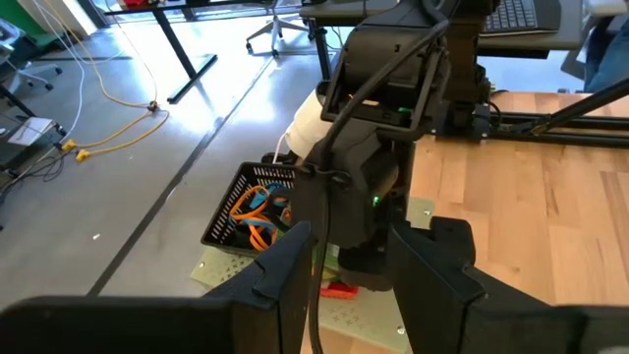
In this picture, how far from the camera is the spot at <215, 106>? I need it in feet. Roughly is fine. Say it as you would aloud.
nine feet
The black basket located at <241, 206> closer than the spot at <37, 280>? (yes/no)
yes
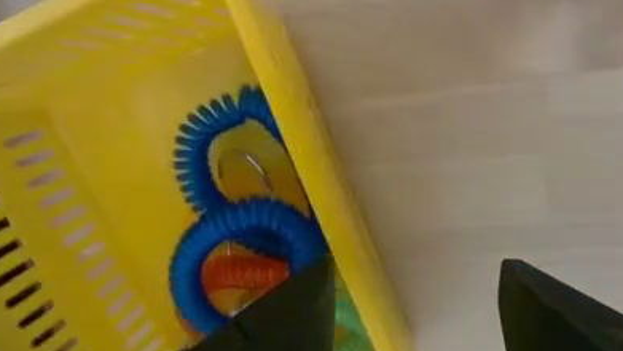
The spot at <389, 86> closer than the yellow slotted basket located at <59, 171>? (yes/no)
yes
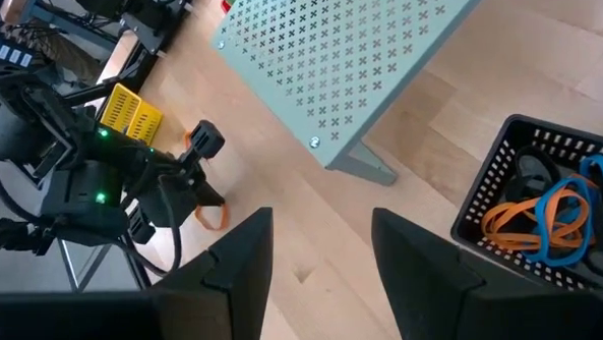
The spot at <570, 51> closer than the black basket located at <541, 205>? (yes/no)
no
